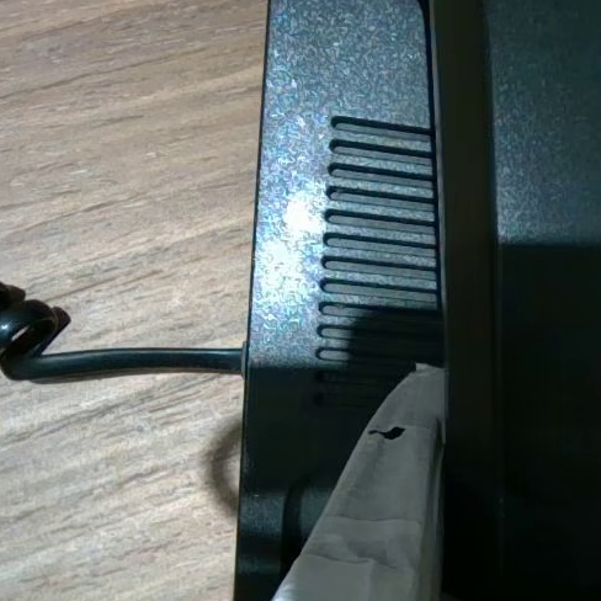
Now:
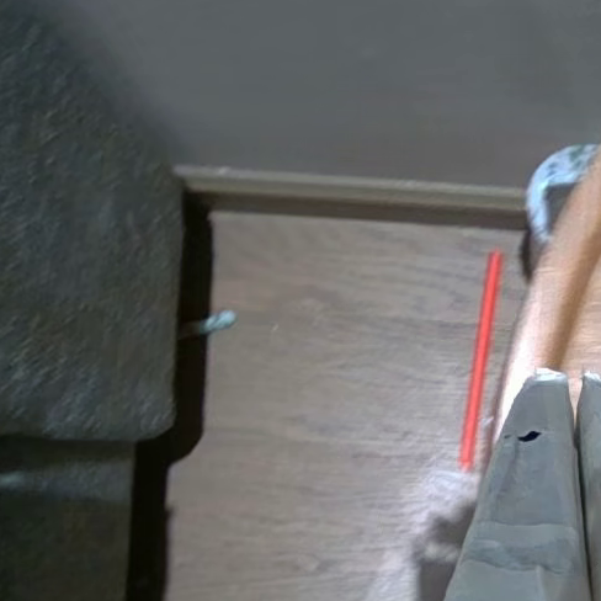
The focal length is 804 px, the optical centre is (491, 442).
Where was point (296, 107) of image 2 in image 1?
out of view
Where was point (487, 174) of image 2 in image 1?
out of view
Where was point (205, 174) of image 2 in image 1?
out of view
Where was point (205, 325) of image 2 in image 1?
out of view
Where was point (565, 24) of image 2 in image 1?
out of view
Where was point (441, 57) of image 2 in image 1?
out of view
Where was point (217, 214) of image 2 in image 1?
out of view
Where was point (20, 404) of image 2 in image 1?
out of view
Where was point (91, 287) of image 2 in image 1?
out of view
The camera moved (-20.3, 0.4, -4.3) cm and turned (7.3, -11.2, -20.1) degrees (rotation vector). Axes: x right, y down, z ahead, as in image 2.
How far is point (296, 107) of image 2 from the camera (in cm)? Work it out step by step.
Match in image 1: out of view, so can't triangulate
Depth ≈ 66.3 cm
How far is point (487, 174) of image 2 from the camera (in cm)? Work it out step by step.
Match in image 1: out of view, so can't triangulate
Depth ≈ 79.2 cm
